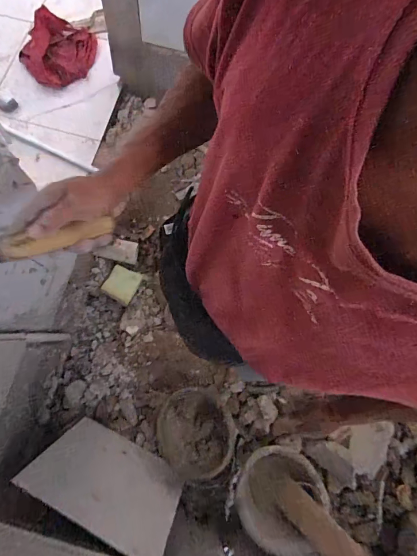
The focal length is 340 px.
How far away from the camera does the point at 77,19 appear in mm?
1477

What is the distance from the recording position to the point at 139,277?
1.433m

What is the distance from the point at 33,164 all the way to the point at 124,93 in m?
0.513

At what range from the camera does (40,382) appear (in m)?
1.271

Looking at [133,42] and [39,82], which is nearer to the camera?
[133,42]

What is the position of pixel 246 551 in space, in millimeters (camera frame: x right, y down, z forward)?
(107, 842, 1228)

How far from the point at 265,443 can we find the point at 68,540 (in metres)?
0.634

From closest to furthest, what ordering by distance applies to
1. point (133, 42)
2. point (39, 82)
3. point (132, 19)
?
1. point (132, 19)
2. point (133, 42)
3. point (39, 82)

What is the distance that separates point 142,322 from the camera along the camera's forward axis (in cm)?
134.7

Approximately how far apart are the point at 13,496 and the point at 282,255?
39.98 inches

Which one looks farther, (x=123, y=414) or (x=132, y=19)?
(x=123, y=414)

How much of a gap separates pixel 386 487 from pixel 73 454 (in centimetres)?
111.3

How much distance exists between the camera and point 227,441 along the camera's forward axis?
121.1 cm

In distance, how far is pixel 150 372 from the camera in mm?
1320

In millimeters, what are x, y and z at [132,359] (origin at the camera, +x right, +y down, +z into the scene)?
(-290, 297, 1322)

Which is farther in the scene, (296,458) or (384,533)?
(384,533)

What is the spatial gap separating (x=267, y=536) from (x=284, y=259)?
3.770ft

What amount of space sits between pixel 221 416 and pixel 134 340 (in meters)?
0.408

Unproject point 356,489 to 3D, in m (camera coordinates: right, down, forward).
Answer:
(0.497, 0.709, 1.347)

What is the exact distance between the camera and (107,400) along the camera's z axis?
1331 millimetres

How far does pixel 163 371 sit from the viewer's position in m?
1.321

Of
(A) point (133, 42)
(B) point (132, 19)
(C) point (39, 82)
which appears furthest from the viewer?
(C) point (39, 82)

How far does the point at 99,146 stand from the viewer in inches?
51.85
